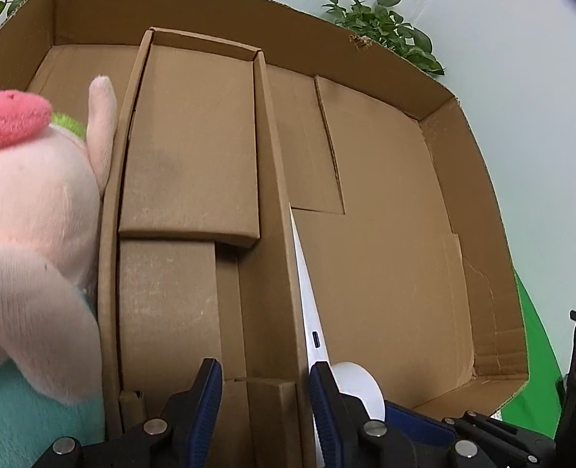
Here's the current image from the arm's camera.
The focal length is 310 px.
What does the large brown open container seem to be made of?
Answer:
Cardboard
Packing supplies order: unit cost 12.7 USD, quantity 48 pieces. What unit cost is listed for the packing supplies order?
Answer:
12.7 USD
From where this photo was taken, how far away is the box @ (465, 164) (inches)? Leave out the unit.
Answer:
12.6
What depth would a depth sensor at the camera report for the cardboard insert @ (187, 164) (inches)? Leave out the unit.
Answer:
5.7
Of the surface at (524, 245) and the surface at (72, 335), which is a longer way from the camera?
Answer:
surface at (524, 245)
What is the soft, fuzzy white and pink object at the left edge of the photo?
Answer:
A plush toy
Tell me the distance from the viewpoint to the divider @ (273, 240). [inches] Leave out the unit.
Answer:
5.8
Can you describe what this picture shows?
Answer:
A close view from above into an open brown box with inner partitions, with a fuzzy white and pink item on the left, black gripper parts at the bottom and green leaves at the top.
